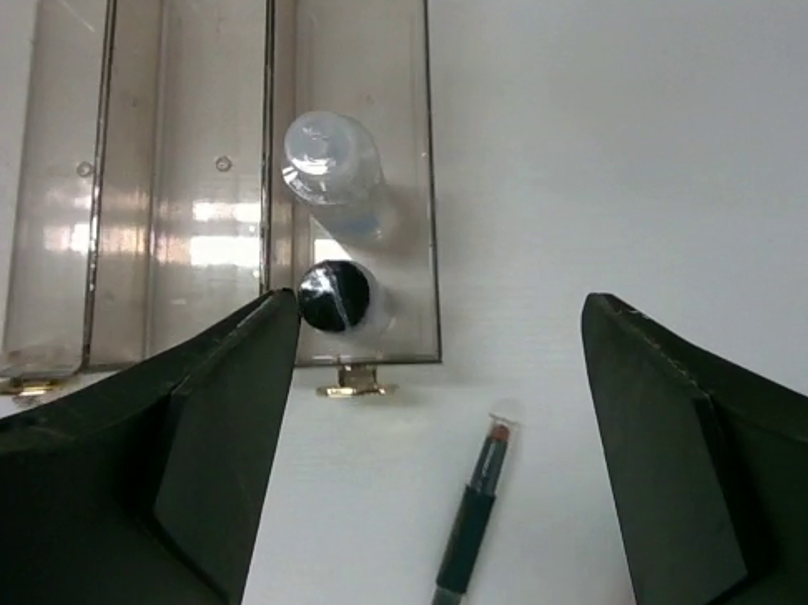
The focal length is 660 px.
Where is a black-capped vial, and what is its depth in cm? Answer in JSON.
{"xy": [335, 296], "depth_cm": 25.9}
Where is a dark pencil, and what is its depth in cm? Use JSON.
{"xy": [472, 514], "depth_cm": 31.8}
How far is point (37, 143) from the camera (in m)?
0.369
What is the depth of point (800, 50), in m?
0.381
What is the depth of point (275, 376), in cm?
13.3
